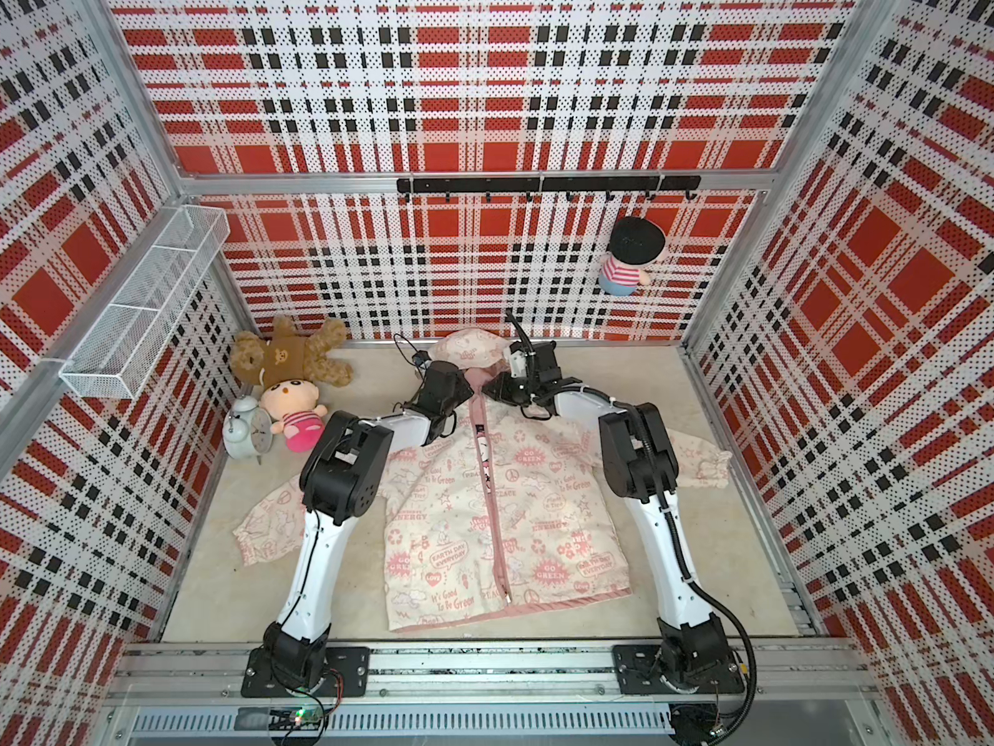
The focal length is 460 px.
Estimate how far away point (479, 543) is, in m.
0.885
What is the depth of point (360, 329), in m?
1.273
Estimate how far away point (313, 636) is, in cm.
64.7
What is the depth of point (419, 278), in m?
1.134
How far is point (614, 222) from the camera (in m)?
1.013
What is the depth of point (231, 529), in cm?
89.1
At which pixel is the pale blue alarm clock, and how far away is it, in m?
(247, 430), 0.930 m
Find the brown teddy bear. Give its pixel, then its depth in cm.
(255, 359), 107.5 cm
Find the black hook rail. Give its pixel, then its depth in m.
(691, 185), 0.903 m
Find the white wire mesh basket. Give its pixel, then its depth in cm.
(115, 358), 69.5 cm
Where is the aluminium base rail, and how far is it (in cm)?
(203, 678), 76.1 cm
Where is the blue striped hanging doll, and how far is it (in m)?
(636, 242), 0.940 m
